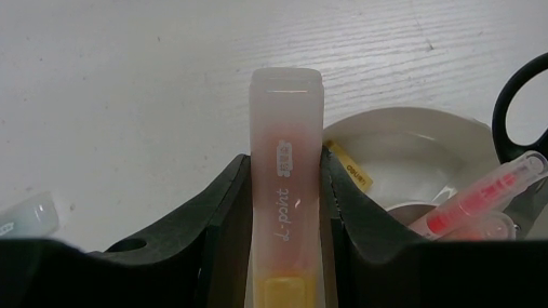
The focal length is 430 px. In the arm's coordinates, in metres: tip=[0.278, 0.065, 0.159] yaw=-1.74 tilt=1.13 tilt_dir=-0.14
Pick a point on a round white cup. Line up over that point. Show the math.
Round white cup: pixel (409, 159)
Going straight down, the gripper lands at: (287, 162)
Gap right in the image ≈ 0.065 m
Gap up in the image ≈ 0.017 m
Image right, in the arm's axes = (cos(yaw), sin(yaw)) = (cos(-1.74), sin(-1.74)) = (-0.168, -0.986)
Image up, in the arm's axes = (-sin(yaw), cos(yaw)) = (0.986, -0.168)
Move = gap right · image right + gap up · image up = 0.065 · (-0.168, -0.986) + 0.017 · (0.986, -0.168) = (0.006, -0.067) m
New position = tip + move = (0.278, 0.065) + (0.006, -0.067) = (0.284, -0.002) m
Distance to move = √(0.006² + (-0.067)²) = 0.067 m
Lined up before the move (within 0.02 m)? 0.067 ≥ 0.02, so no
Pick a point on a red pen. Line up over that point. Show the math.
Red pen: pixel (473, 201)
Going straight down, the gripper lands at: (287, 162)
Gap right in the image ≈ 0.068 m
Gap up in the image ≈ -0.014 m
Image right, in the arm's axes = (cos(yaw), sin(yaw)) = (cos(-1.74), sin(-1.74)) = (-0.168, -0.986)
Image up, in the arm's axes = (-sin(yaw), cos(yaw)) = (0.986, -0.168)
Move = gap right · image right + gap up · image up = 0.068 · (-0.168, -0.986) + (-0.014) · (0.986, -0.168) = (-0.025, -0.065) m
New position = tip + move = (0.278, 0.065) + (-0.025, -0.065) = (0.253, 0.000) m
Distance to move = √((-0.025)² + (-0.065)²) = 0.070 m
Lined up before the move (within 0.02 m)? 0.070 ≥ 0.02, so no
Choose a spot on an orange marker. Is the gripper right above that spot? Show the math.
Orange marker: pixel (284, 212)
Going straight down, the gripper lands at: (287, 162)
Gap right in the image ≈ 0.000 m
Gap up in the image ≈ -0.017 m
Image right, in the arm's axes = (cos(yaw), sin(yaw)) = (cos(-1.74), sin(-1.74)) = (-0.168, -0.986)
Image up, in the arm's axes = (-sin(yaw), cos(yaw)) = (0.986, -0.168)
Move = gap right · image right + gap up · image up = 0.000 · (-0.168, -0.986) + (-0.017) · (0.986, -0.168) = (-0.017, 0.003) m
New position = tip + move = (0.278, 0.065) + (-0.017, 0.003) = (0.261, 0.068) m
Distance to move = √((-0.017)² + 0.003²) = 0.017 m
Lined up (within 0.02 m)? 0.017 < 0.02, so yes
